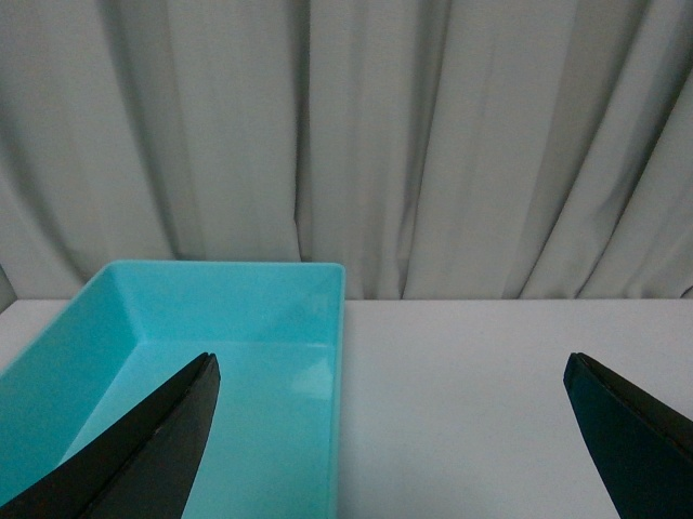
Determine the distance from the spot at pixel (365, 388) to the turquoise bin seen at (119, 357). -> 25.6 cm
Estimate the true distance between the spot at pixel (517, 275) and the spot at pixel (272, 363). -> 31.5 cm
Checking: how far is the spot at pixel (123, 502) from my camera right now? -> 6.6 cm
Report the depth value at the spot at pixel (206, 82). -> 37.6 cm
